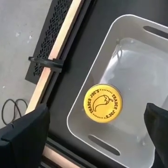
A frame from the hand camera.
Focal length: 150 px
Measured from the fingertips, the yellow-lidded jar at (102, 102) is 74 mm away.
